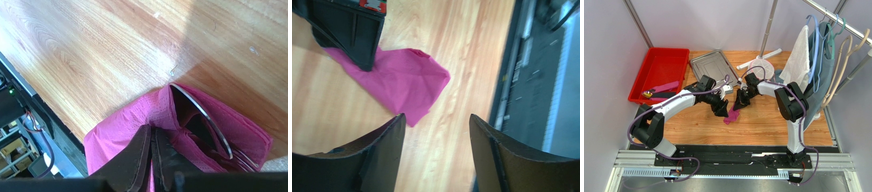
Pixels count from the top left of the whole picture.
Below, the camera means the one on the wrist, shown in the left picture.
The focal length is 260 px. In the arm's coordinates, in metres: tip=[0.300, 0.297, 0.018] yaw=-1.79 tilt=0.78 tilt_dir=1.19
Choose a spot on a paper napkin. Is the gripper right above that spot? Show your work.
Paper napkin: pixel (123, 128)
Spot straight below the gripper: (161, 123)
Error right in the picture ~ -0.021 m
Error up in the picture ~ -0.011 m
Picture right, in the arm's axes = (cos(yaw), sin(yaw)) = (cos(-1.79), sin(-1.79)) = (-0.217, -0.976)
Picture up, in the arm's axes = (-sin(yaw), cos(yaw)) = (0.976, -0.217)
Move = error right * picture right + error up * picture up = -0.021 * (-0.217, -0.976) + (-0.011) * (0.976, -0.217) = (-0.006, 0.023) m
New position = tip + move = (0.300, 0.297) + (-0.006, 0.023) = (0.294, 0.320) m
Length of the move = sqrt((-0.006)**2 + 0.023**2) = 0.024 m
Lined up (within 0.02 m)? 0.024 >= 0.02, so no
